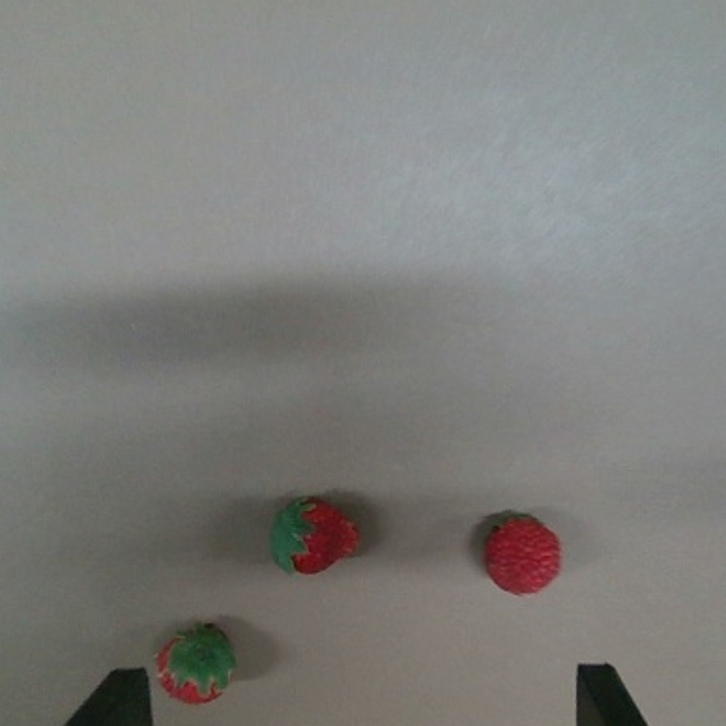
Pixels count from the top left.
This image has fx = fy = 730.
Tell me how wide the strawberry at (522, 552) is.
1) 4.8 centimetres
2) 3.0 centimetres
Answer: 2)
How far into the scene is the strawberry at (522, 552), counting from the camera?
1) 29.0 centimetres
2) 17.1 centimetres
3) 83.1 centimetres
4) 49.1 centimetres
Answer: 1)
